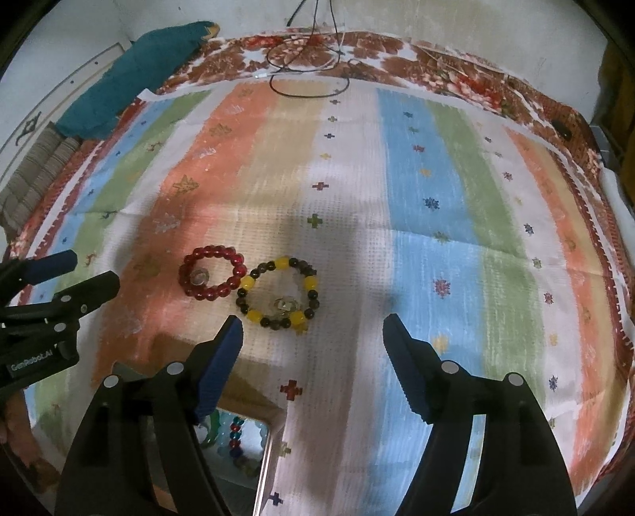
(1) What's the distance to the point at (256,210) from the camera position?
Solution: The point at (256,210) appears at a camera distance of 0.273 metres.
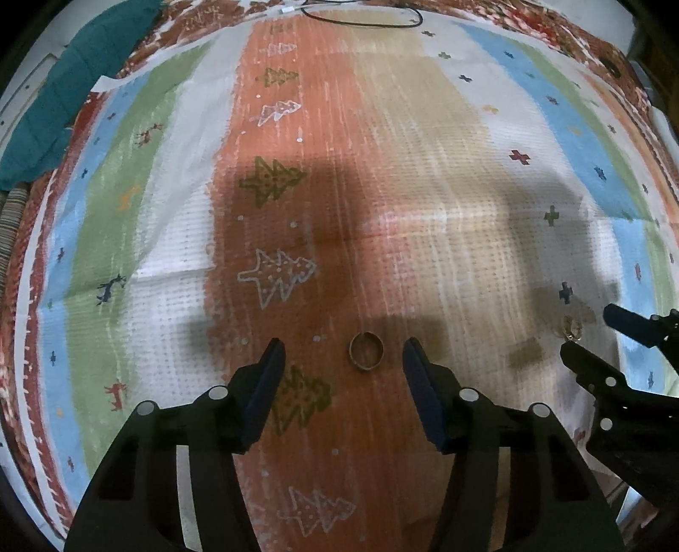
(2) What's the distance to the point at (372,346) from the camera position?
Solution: The point at (372,346) appears at a camera distance of 0.129 metres.
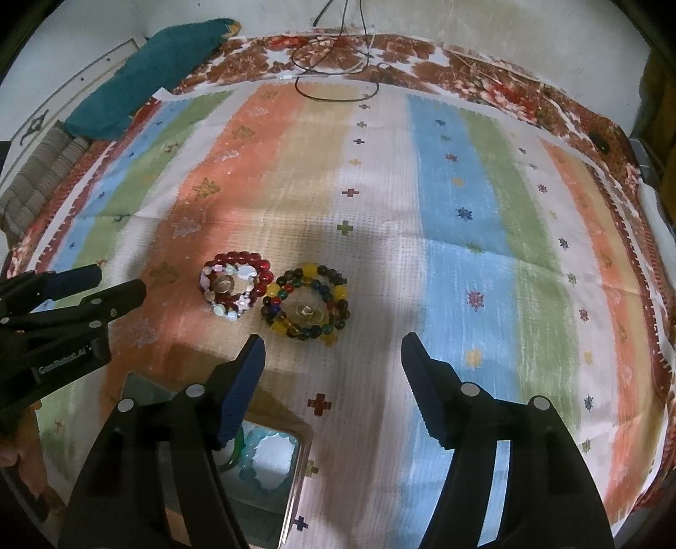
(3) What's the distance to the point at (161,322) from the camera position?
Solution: The point at (161,322) appears at a camera distance of 0.215 metres.
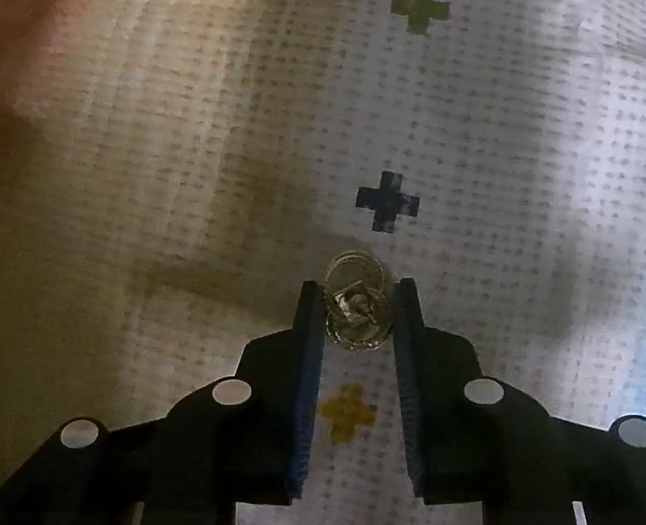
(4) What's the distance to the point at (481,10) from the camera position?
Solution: The point at (481,10) appears at a camera distance of 0.125 metres.
